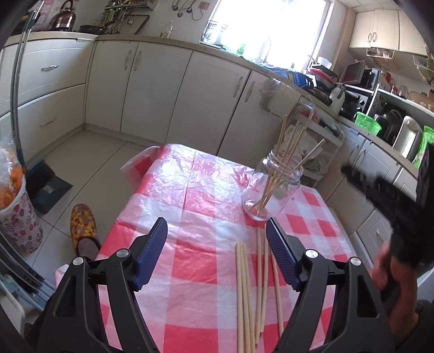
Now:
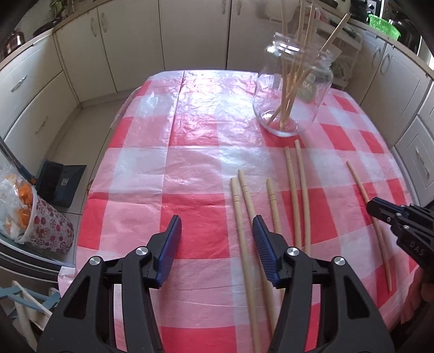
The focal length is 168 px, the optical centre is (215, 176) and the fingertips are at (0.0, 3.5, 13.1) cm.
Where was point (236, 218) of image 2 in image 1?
[223, 263]
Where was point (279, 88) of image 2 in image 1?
[262, 185]
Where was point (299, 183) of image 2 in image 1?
[263, 251]
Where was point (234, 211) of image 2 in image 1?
[221, 259]
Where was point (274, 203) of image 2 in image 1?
[246, 260]
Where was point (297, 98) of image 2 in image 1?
[273, 195]
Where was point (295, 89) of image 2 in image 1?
[273, 190]
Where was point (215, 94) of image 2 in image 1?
[216, 179]
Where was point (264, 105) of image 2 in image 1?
[248, 195]
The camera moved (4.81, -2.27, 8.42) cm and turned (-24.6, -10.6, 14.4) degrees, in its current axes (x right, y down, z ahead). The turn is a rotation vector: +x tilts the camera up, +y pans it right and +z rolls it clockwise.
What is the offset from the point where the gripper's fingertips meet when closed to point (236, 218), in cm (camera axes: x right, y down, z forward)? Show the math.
In image 1: (223, 263)
Lens distortion: too large to triangulate
Estimated depth ≈ 13.7 cm
Right of the camera = (x - centre x) * depth / focal length = (236 - 215) * 13.7 / 168 = 1.7 cm
Down from the camera = (y - centre y) * depth / focal length = (218 - 176) * 13.7 / 168 = 3.4 cm
From the fingertips = (right, down, depth) - fingertips = (1.7, 3.4, 13.7) - (0.0, 3.5, 13.1) = (1.7, -0.1, 0.6) cm
Is that point where the fingertips would close? maybe
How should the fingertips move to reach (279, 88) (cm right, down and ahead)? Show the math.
In image 1: (262, 185)
Lens distortion: too large to triangulate
Estimated depth ≈ 14.5 cm
Right of the camera ≈ 6.5 cm
Down from the camera ≈ -9.0 cm
From the fingertips = (right, down, depth) - fingertips = (6.5, -9.0, 14.5) - (0.0, 3.5, 13.1) = (6.5, -12.5, 1.4) cm
Is that point where the fingertips would close? no
